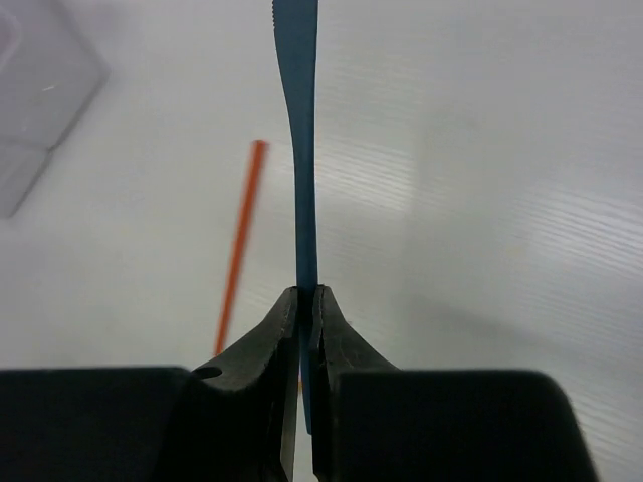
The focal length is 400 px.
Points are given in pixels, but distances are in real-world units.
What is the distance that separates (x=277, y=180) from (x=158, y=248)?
11.8cm

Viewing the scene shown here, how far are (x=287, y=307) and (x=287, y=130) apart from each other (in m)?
0.19

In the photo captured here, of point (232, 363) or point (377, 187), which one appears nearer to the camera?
point (232, 363)

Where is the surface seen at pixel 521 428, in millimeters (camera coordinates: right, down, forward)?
(15, 14, 31)

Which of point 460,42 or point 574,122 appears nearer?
point 574,122

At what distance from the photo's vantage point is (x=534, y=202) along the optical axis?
0.22 m

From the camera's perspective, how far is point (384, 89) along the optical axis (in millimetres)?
250

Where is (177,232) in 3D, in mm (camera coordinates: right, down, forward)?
(-114, -9, 309)

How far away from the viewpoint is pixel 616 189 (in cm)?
20.4

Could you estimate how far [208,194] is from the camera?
298mm

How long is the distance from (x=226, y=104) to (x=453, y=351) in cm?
23.1

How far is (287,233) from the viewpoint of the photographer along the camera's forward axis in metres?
0.27

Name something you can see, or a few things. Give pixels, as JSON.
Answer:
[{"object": "blue utensil", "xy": [299, 151]}]

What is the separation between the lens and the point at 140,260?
32.3 cm

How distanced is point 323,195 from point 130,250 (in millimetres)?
176

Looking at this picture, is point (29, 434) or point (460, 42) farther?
point (460, 42)

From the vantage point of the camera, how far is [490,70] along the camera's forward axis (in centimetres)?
22.7

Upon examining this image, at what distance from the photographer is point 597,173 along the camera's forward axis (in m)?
0.21
